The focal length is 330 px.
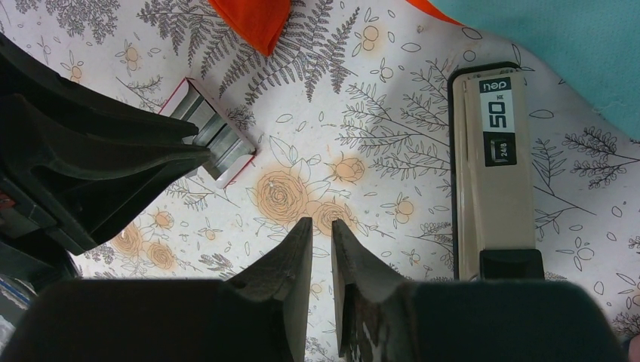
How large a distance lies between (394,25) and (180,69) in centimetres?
15.1

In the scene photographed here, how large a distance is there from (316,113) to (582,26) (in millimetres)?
141

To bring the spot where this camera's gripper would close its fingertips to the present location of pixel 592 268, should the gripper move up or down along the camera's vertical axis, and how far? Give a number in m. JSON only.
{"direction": "down", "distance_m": 0.031}

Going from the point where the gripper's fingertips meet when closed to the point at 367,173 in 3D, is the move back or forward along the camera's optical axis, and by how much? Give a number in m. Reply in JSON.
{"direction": "forward", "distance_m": 0.065}

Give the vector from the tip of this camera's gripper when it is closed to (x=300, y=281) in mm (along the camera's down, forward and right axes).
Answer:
(8, -61, -5)

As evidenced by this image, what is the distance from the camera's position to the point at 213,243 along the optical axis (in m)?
0.273

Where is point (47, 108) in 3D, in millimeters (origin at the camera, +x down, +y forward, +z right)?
(-28, 120, -102)

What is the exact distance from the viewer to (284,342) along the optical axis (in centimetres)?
5.8

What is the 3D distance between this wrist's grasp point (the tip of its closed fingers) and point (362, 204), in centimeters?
7.8

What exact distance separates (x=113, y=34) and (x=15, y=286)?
1.127 ft

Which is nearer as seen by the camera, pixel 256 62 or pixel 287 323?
pixel 287 323

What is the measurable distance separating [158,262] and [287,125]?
18.7cm

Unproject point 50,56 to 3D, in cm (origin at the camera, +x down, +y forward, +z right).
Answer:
(-10.5, 26.4, -22.3)

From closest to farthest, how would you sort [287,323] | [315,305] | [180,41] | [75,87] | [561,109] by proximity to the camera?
[287,323]
[75,87]
[561,109]
[180,41]
[315,305]

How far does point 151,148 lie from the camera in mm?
153

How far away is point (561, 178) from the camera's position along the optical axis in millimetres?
182

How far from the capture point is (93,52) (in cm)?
25.0

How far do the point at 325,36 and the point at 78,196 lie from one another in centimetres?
15.5

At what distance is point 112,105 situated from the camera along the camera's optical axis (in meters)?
0.149

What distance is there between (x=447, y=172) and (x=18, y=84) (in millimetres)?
201

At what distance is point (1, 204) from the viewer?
0.304ft

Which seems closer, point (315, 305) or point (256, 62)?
point (256, 62)

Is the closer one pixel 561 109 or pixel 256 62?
pixel 561 109

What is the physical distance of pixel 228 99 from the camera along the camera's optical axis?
0.749 ft

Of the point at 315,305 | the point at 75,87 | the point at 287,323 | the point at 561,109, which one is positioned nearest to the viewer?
the point at 287,323

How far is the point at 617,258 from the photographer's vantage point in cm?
18.6

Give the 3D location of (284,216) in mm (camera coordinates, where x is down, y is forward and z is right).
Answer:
(23, 244, -28)
